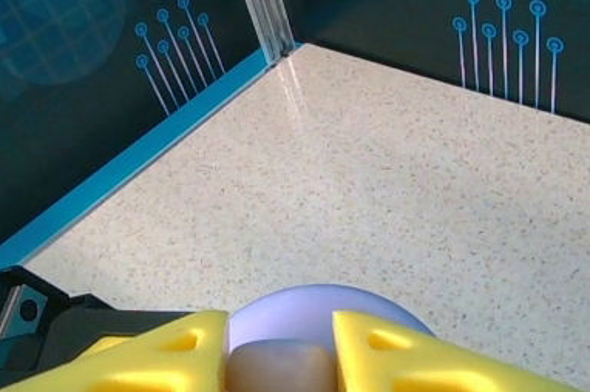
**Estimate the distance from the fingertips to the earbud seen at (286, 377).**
0.3 in

